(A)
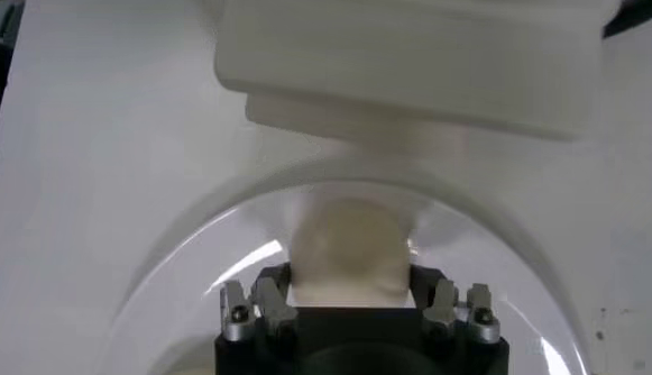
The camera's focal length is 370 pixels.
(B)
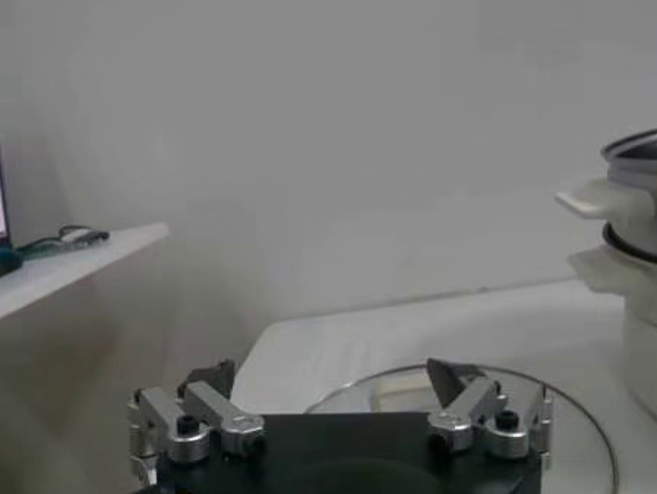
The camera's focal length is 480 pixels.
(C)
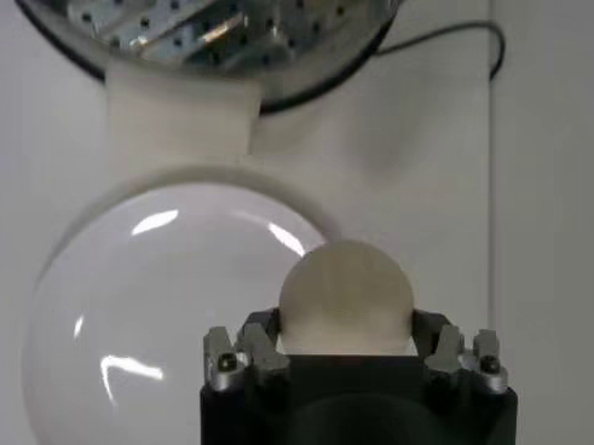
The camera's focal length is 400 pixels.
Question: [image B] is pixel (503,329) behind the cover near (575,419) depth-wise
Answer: yes

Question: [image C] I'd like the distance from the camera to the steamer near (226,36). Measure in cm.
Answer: 29.1

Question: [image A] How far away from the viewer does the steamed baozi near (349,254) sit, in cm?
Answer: 22.5

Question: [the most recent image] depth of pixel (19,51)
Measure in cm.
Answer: 41.2

